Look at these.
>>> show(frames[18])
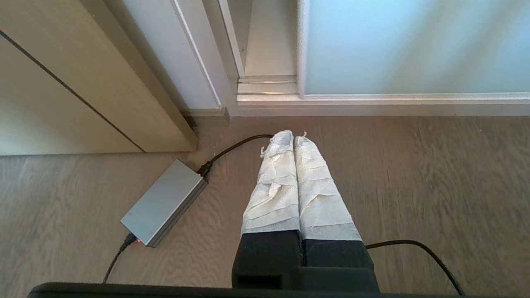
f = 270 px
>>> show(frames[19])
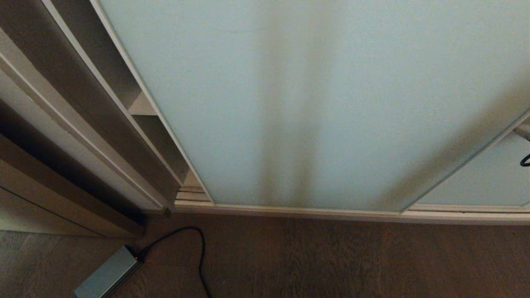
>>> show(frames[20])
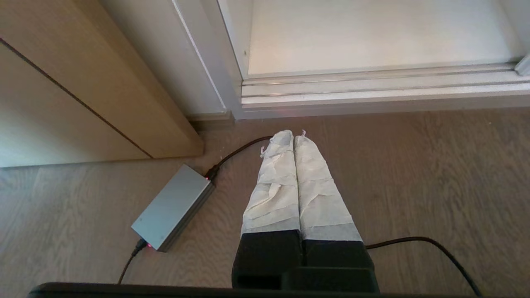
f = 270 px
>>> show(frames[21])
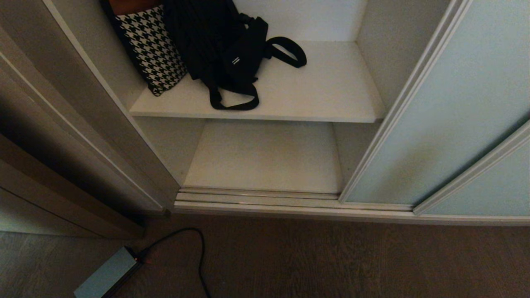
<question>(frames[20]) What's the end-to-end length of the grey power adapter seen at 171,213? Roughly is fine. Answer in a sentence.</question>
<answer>From one end to the other, the grey power adapter seen at 171,213 is roughly 211 millimeters.</answer>
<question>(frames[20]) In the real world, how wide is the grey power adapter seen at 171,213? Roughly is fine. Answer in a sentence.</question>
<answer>A gripper closing on the grey power adapter seen at 171,213 needs an opening of about 109 millimeters.</answer>
